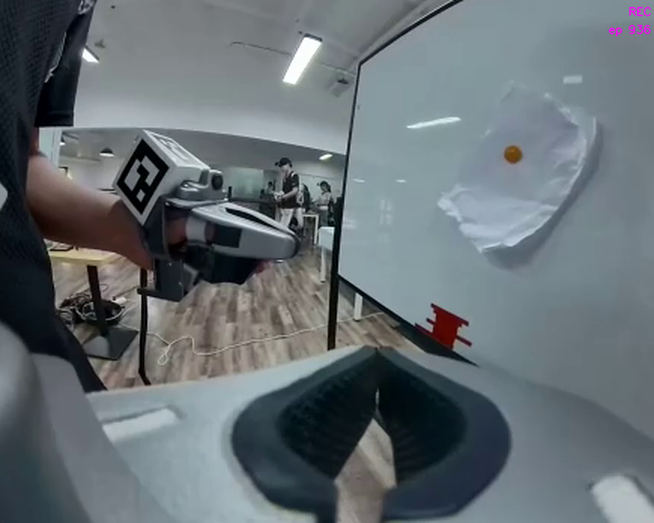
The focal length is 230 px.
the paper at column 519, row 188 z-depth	11 inches
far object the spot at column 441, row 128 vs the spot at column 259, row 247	the spot at column 441, row 128
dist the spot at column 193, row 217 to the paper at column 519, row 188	18 inches
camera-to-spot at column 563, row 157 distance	8 inches
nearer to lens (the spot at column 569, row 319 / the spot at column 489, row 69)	the spot at column 569, row 319
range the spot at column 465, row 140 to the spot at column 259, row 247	18 inches
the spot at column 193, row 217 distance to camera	8 inches
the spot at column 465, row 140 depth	15 inches
